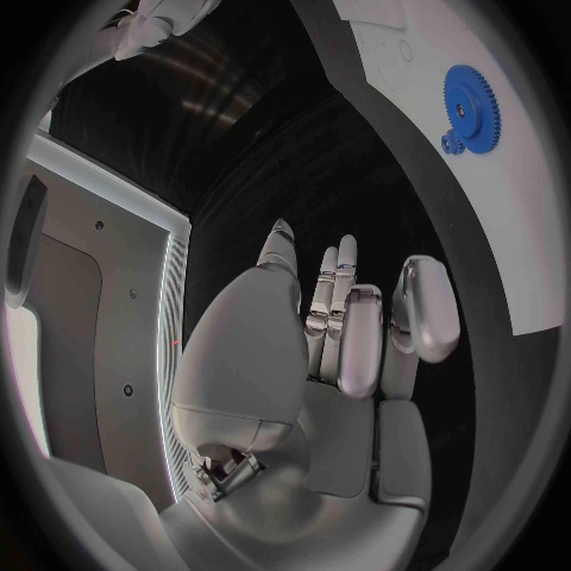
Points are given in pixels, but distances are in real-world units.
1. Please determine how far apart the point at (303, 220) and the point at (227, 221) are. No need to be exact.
0.58 metres.
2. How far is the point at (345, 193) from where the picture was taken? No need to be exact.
0.53 metres.
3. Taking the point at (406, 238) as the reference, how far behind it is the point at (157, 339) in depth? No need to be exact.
0.65 metres.
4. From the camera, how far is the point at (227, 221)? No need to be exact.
0.96 metres.
